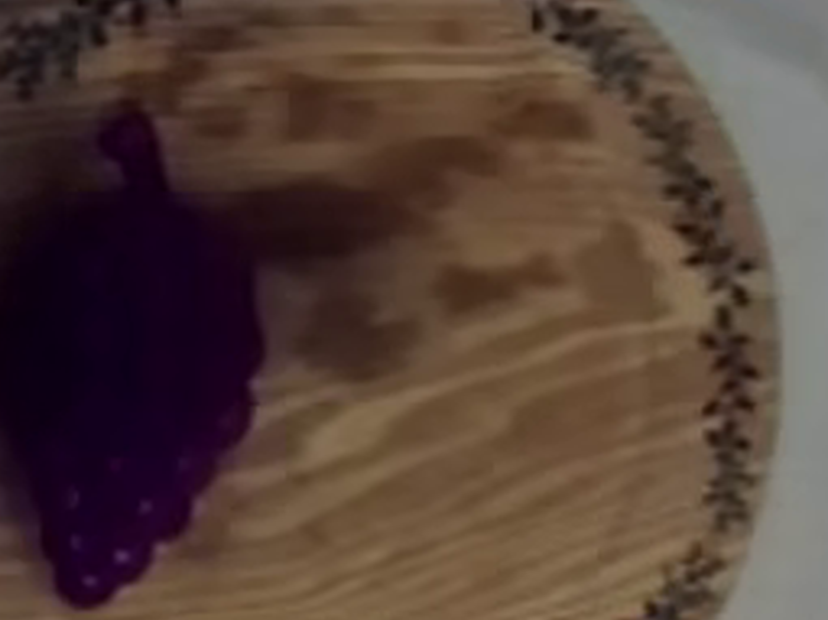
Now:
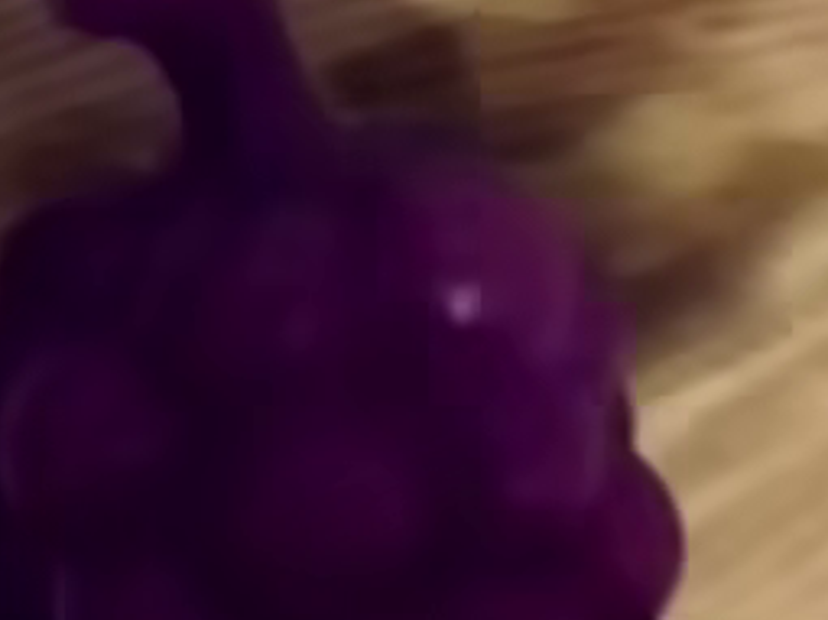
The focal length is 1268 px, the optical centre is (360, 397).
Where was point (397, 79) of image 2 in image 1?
[280, 203]
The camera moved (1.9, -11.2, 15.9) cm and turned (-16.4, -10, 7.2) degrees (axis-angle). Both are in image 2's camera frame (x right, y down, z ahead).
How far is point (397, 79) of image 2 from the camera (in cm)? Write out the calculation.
Same point in image 1: (280, 203)
Lens distortion: too large to triangulate
Estimated depth: about 17.2 cm
